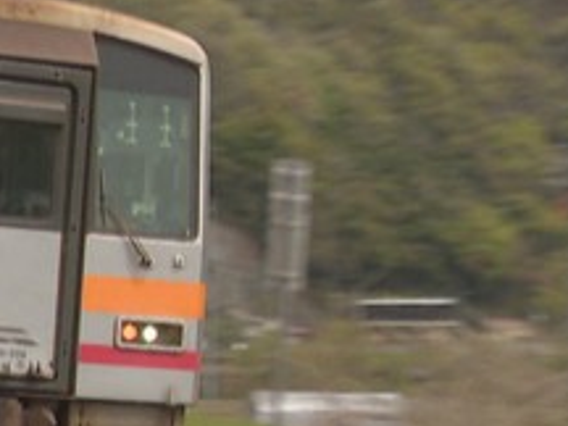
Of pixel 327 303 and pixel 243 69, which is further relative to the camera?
pixel 243 69

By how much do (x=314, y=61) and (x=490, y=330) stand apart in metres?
15.4

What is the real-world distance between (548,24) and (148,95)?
41.4 feet

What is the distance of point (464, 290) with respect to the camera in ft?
65.1

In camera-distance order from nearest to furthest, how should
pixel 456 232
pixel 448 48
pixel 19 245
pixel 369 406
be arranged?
1. pixel 19 245
2. pixel 369 406
3. pixel 456 232
4. pixel 448 48

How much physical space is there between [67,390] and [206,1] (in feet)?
84.9

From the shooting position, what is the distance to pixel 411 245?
2180 centimetres

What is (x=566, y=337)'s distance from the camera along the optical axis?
48.9 feet

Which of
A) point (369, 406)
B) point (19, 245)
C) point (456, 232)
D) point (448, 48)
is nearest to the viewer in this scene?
point (19, 245)

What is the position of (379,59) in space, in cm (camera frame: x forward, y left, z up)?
(2713, -139, 225)

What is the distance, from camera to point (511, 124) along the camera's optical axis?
71.3 ft

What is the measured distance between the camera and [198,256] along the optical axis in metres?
11.0

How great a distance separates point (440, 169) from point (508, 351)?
9.53 m

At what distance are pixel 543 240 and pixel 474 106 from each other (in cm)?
190

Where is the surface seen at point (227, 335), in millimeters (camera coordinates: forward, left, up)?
(24475, 756, -1642)

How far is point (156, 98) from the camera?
1106cm

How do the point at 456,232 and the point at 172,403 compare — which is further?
the point at 456,232

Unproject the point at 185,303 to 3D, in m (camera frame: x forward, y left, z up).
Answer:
(10.94, 0.59, -0.55)

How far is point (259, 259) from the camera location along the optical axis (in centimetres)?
2271

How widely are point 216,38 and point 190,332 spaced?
21744 millimetres

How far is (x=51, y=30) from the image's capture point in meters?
10.7

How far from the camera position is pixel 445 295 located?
20.2 meters
